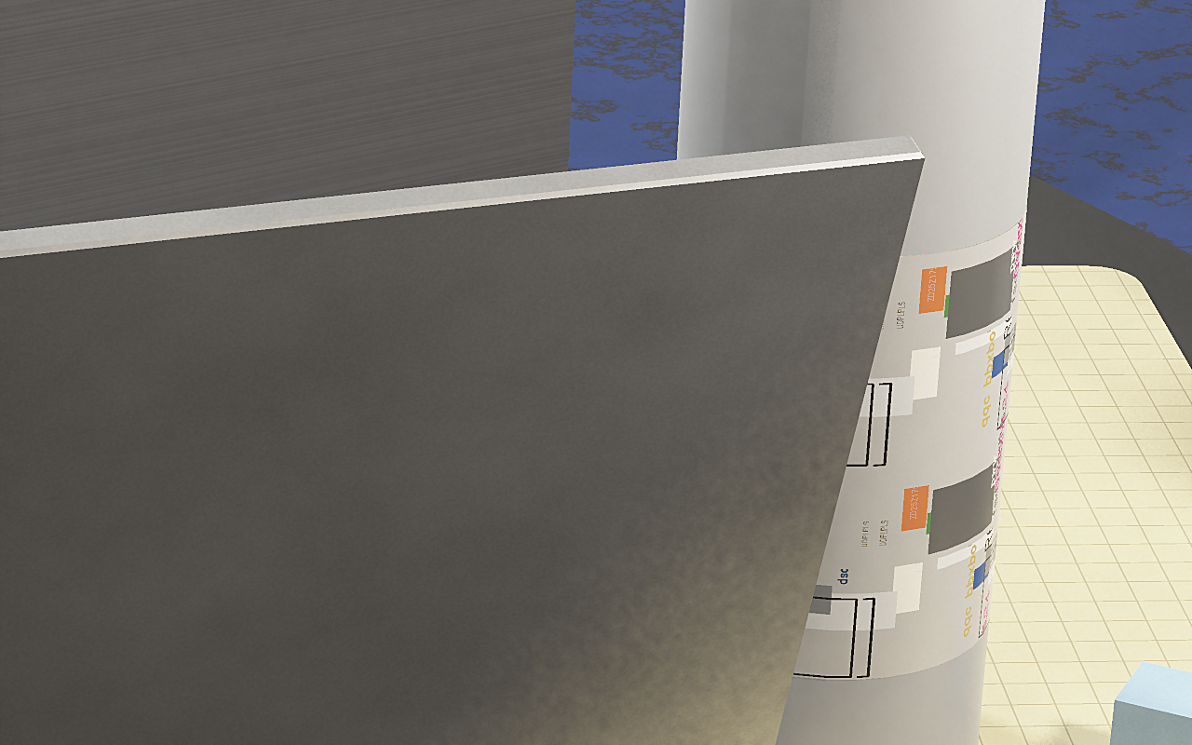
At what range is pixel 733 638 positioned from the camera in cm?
103.4

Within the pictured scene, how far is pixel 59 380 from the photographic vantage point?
903 millimetres

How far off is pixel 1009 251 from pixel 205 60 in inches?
26.39

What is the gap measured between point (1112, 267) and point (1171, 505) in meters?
0.19

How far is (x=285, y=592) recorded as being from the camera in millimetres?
969

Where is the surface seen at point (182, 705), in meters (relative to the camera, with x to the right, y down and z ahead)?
(-0.093, 0.075, 0.981)

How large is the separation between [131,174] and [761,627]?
0.70m

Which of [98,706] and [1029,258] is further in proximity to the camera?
[1029,258]

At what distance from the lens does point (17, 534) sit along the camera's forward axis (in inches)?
36.53

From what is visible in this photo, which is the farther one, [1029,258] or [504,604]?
[1029,258]

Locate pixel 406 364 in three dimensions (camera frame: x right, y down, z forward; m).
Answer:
(-0.041, -0.002, 0.936)

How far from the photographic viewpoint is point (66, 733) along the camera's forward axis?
38.33 inches

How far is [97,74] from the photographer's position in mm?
1665

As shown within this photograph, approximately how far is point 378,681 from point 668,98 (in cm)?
307.5

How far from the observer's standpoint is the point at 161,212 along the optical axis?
1706 mm

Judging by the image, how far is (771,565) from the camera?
1022 mm

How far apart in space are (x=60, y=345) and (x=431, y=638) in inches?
5.48

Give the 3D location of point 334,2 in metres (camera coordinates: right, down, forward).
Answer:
(-0.103, -0.145, 1.718)

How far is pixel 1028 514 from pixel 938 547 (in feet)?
0.65

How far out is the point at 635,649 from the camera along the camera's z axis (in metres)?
1.02
